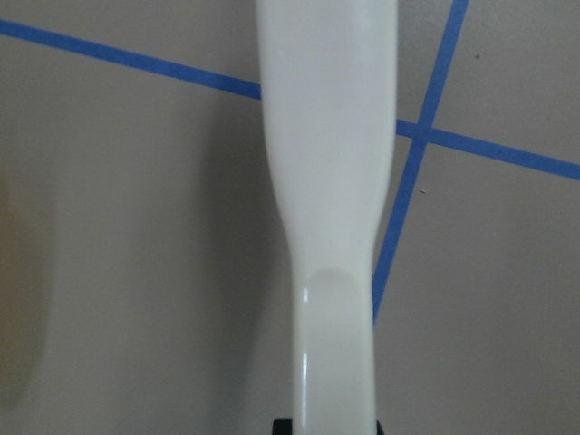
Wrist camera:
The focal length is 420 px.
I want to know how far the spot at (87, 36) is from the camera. Depth: 29.4 cm.
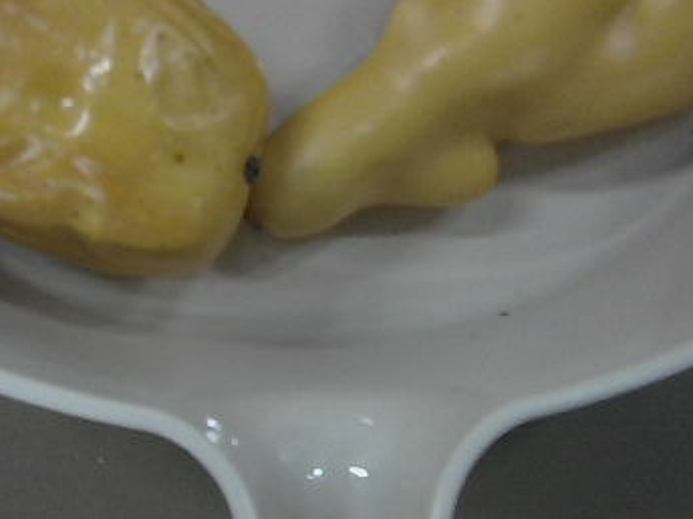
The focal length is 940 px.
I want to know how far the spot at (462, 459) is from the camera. Depth: 14.1 cm.
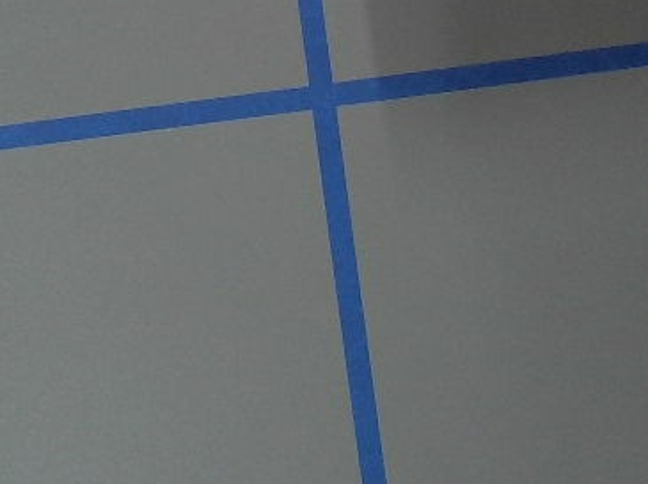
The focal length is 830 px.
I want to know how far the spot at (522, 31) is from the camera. Depth: 34.7 cm.
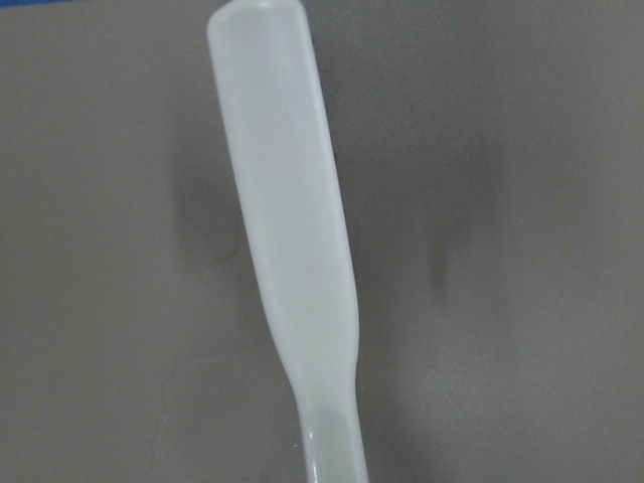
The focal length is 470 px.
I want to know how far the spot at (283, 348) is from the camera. Depth: 20.8 cm.
